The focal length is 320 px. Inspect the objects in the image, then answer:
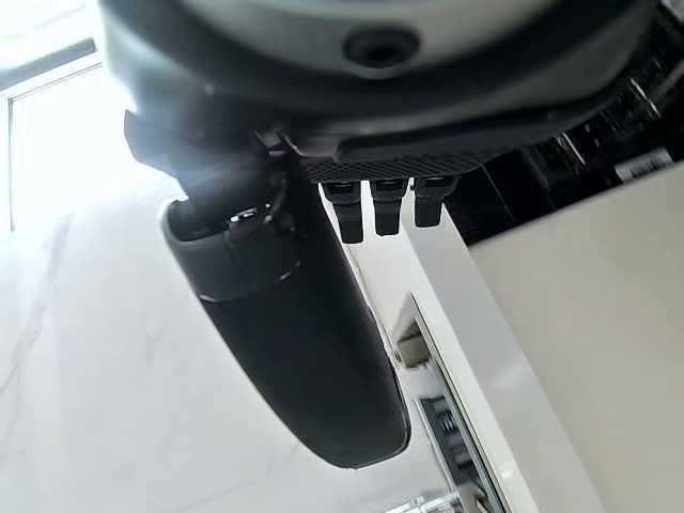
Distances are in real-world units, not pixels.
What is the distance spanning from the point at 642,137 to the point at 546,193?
0.121m

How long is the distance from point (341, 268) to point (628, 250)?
33.6 cm

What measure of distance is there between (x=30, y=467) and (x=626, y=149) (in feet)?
4.153

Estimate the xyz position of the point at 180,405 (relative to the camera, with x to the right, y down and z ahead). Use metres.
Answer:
(-0.380, 0.325, 0.773)

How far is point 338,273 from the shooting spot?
0.222ft

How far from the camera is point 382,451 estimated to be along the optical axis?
0.096 m

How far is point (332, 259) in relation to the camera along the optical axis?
2.62 inches

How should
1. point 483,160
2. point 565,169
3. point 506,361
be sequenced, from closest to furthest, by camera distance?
1. point 483,160
2. point 506,361
3. point 565,169

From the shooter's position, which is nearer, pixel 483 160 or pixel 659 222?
pixel 483 160

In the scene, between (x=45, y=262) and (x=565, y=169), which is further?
(x=45, y=262)

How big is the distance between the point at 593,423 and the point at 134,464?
89.0 cm

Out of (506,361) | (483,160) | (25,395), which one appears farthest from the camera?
(25,395)

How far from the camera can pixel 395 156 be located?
5.8cm

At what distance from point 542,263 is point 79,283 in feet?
3.678

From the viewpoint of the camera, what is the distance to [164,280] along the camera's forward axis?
35.03 inches

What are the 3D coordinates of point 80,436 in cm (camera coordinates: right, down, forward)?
(-62.5, 40.3, 78.0)

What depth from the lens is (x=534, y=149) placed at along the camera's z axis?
32.8cm

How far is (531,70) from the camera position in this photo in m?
0.045

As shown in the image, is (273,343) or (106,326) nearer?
(273,343)

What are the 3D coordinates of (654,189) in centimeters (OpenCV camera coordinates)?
(29.4, -7.4, 30.1)

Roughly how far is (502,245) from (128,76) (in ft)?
1.012

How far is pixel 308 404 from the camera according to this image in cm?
7.9

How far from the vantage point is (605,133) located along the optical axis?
32.9 centimetres
